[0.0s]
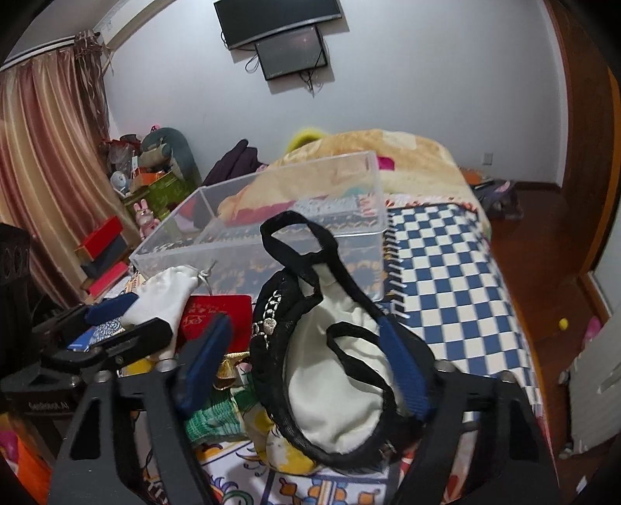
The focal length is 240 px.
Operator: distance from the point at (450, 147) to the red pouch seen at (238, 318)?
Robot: 170.8 centimeters
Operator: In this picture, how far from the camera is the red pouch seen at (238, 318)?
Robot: 15.9 centimeters
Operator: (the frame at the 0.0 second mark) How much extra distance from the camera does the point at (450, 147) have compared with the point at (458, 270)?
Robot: 109.4 centimeters
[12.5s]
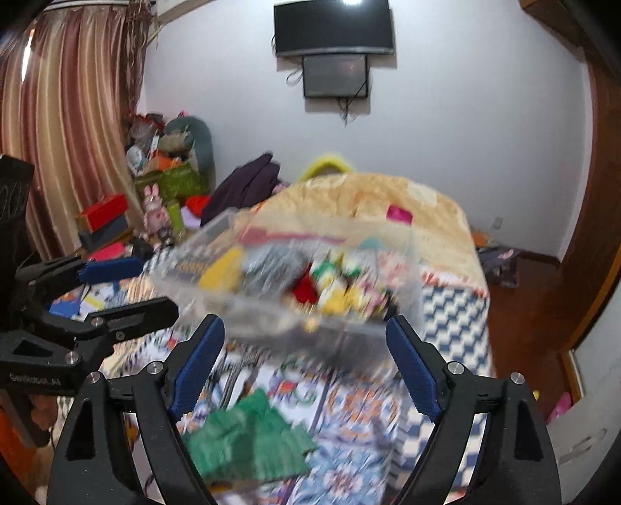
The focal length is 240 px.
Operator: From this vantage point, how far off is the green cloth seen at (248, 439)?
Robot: 12.7 centimeters
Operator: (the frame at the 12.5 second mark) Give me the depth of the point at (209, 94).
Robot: 138.7 centimeters
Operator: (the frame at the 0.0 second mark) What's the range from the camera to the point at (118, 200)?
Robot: 139.8 centimeters
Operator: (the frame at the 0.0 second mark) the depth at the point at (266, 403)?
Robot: 10.4 centimeters
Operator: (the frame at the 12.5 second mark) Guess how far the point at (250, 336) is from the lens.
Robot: 20.9 centimeters
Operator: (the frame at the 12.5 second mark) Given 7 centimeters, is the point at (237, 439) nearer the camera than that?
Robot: No
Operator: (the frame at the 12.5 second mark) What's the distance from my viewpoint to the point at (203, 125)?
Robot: 147.4 centimeters
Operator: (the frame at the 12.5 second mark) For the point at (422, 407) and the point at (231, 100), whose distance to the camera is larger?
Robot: The point at (231, 100)
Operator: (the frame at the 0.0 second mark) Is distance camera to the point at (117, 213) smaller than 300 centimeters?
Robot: Yes
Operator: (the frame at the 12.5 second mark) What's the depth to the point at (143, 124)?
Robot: 140.8 centimeters
